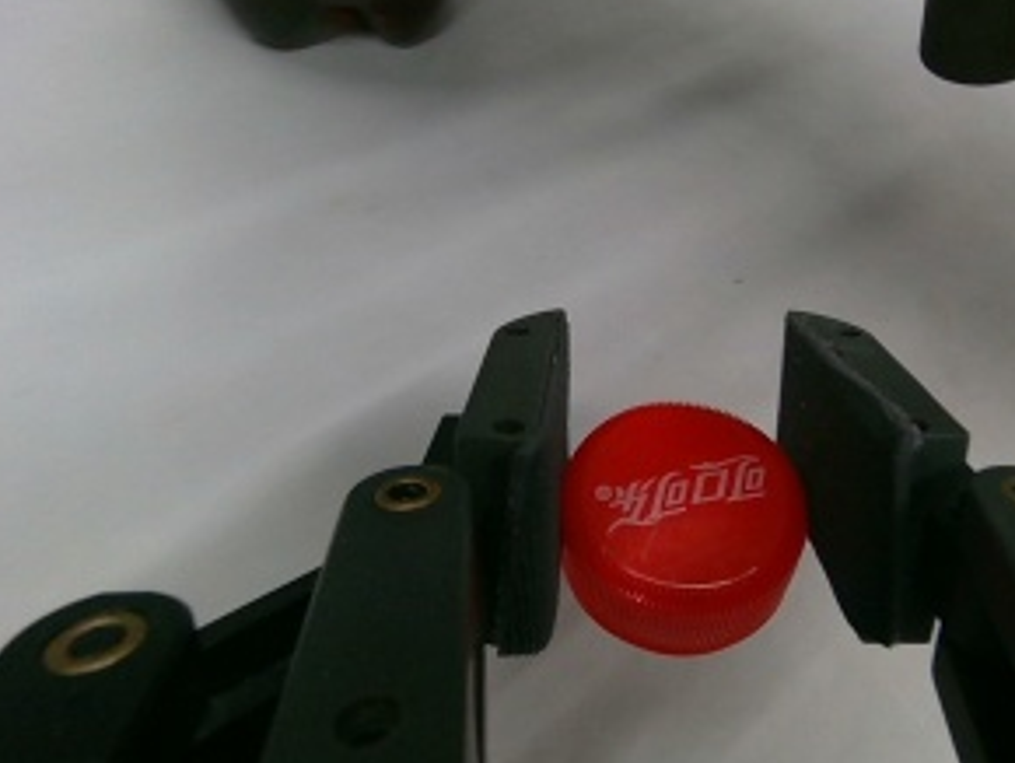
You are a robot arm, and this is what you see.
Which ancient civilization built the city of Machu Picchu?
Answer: The Inca civilization
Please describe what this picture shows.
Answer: A red plastic bottle cap with white lettering sits between the dark jaws of a gripper above a whitish surface, with parts of dark objects visible at the top edge.
In the real world, how wide is the round red plastic bottle cap at 684,523? (Unit: centimeters)
Answer: 2.9 centimeters
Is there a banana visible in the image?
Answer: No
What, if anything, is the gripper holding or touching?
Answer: A red bottle cap
